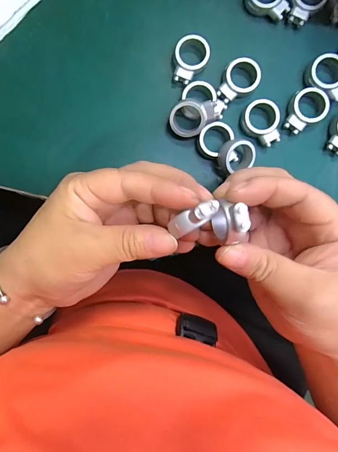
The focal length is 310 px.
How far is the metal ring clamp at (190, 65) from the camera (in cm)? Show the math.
Endpoints: (186, 35), (186, 84)
True span ≈ 3.7 cm
Span in the image = 84 - 35 = 49 px
Depth = focal length * true span / span in the image = 310 * 3.7 / 49 = 23.4 cm
